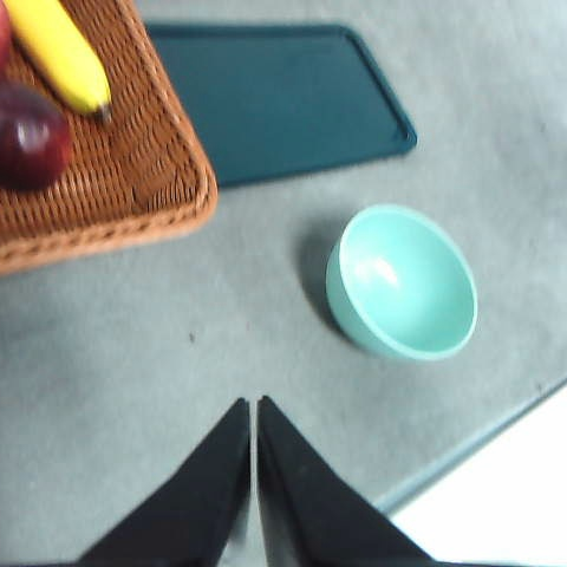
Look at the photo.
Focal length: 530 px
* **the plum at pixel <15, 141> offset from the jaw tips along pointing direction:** 20.1 centimetres
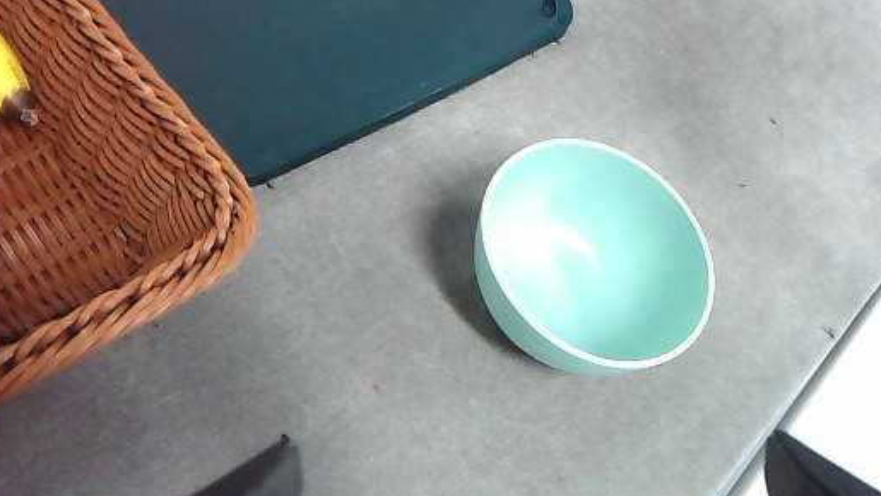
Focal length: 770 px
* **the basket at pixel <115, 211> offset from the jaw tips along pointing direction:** 20.5 centimetres
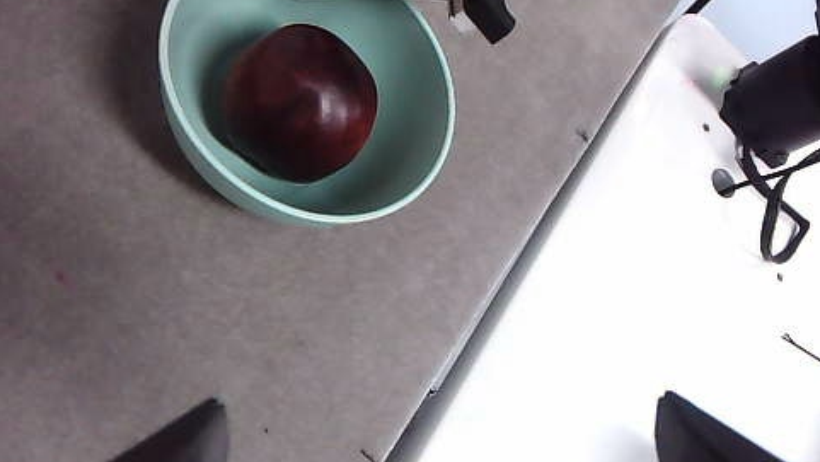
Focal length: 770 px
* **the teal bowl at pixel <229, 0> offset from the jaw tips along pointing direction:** 23.0 centimetres
